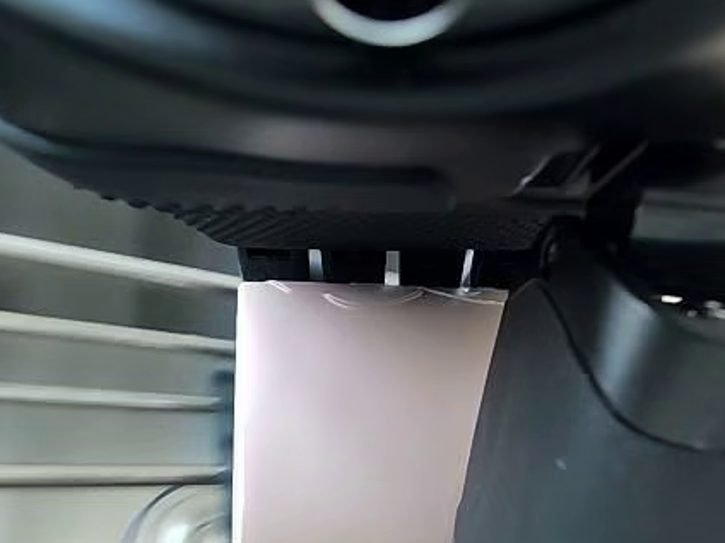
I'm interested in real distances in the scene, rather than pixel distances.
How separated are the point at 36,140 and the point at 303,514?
7.2 centimetres

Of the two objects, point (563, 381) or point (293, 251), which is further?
point (293, 251)

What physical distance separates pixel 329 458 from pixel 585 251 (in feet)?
0.206

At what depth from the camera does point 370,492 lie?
0.307 feet

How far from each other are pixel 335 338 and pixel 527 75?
6.6 centimetres

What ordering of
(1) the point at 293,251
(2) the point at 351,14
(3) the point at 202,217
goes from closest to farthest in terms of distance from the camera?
1. (2) the point at 351,14
2. (3) the point at 202,217
3. (1) the point at 293,251

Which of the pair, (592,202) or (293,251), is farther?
(293,251)

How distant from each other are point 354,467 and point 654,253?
0.065m

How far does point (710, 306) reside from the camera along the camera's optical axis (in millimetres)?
51

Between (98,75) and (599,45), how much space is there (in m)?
0.043

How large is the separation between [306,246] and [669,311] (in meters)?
0.058

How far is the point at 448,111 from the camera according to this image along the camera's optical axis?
0.048m

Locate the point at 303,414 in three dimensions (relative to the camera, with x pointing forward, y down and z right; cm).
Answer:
(9.7, 2.7, -1.1)

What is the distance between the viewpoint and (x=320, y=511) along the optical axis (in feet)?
0.306

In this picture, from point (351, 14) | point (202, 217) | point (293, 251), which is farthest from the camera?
point (293, 251)

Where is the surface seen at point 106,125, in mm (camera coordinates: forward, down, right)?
(54, -14, -24)

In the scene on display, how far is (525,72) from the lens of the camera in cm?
4.6

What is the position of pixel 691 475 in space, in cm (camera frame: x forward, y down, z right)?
(4.7, 2.0, 3.3)

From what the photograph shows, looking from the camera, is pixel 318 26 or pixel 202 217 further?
pixel 202 217

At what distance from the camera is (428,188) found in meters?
0.056

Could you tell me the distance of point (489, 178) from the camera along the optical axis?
5.5cm

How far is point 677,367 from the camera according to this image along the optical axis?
46 mm

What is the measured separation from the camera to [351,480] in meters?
0.094
